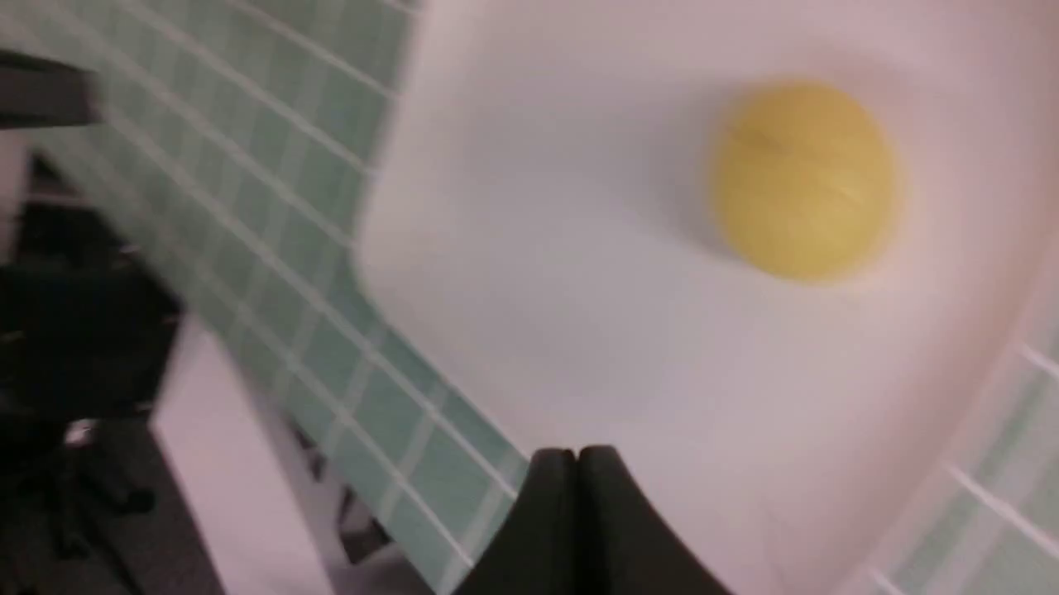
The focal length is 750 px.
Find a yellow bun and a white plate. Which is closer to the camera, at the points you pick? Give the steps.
Yellow bun: pixel (804, 179), depth: about 22.3 cm
White plate: pixel (580, 273), depth: about 31.7 cm
Depths: 22.3 < 31.7
Closer: yellow bun
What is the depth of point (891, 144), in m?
0.240
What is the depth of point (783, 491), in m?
0.262
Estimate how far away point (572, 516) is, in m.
0.095
